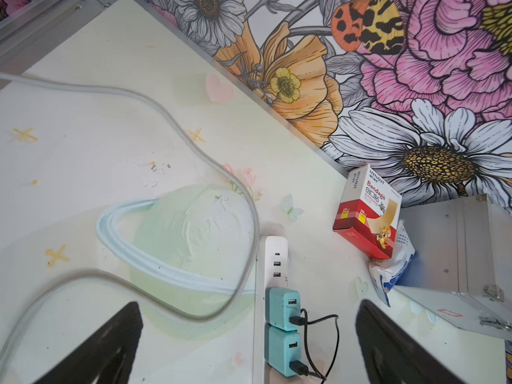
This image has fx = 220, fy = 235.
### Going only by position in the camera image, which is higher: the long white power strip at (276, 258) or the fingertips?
the long white power strip at (276, 258)

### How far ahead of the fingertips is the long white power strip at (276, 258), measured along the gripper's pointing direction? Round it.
19 cm

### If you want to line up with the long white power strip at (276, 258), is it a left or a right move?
right

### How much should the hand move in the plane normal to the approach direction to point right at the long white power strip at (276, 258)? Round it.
right 4 cm, then down 15 cm

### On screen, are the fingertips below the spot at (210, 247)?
yes

